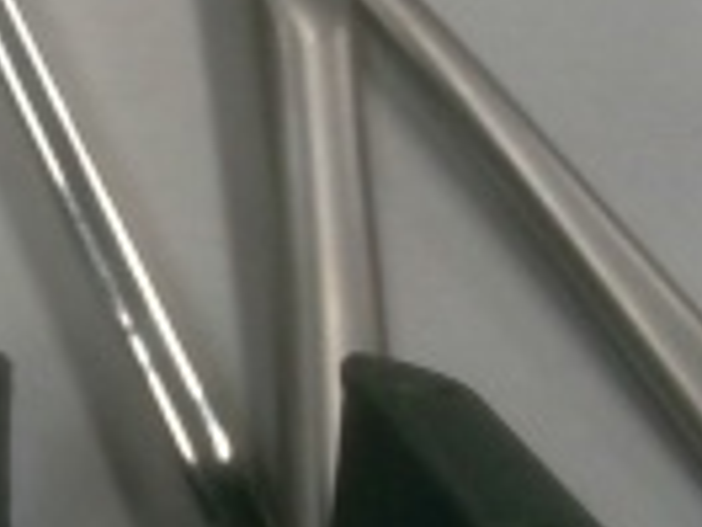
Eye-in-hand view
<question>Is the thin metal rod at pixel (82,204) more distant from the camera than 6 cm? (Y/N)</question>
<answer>Y</answer>
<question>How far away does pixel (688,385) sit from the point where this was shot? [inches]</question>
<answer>5.6</answer>
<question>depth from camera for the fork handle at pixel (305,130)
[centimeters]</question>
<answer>12.4</answer>
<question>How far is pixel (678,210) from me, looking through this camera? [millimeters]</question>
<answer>145</answer>
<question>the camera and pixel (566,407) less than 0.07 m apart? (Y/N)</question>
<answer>N</answer>
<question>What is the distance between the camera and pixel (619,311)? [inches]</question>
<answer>5.5</answer>
